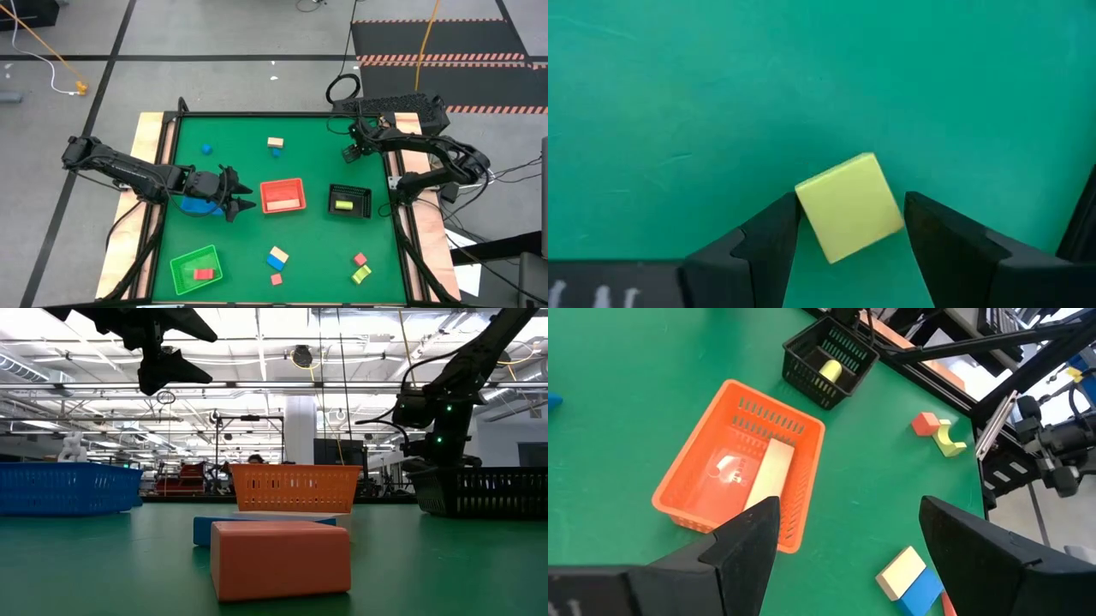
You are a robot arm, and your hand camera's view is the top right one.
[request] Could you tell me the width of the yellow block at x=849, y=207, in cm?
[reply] 3cm
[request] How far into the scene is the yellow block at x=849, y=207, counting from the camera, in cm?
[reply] 10cm
